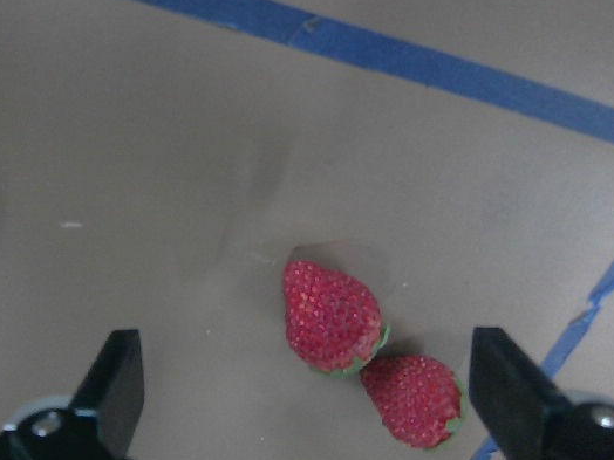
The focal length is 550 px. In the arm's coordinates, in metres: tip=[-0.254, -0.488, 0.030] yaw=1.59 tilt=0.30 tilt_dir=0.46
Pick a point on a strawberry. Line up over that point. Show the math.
Strawberry: pixel (338, 333)
Spot straight below the gripper: (302, 333)
Gap right in the image ≈ 0.010 m
Gap up in the image ≈ 0.002 m
Image right, in the arm's axes = (cos(yaw), sin(yaw)) = (cos(1.59), sin(1.59)) = (-0.019, 1.000)
Image up, in the arm's axes = (-sin(yaw), cos(yaw)) = (-1.000, -0.019)
Move = gap right * image right + gap up * image up = 0.010 * (-0.019, 1.000) + 0.002 * (-1.000, -0.019) = (-0.002, 0.010) m
Goal = tip + move = (-0.254, -0.488) + (-0.002, 0.010) = (-0.256, -0.478) m
Distance to move = sqrt((-0.002)^2 + 0.010^2) = 0.010 m
Lined up before the move (within 0.02 m)? 0.010 < 0.02, so yes
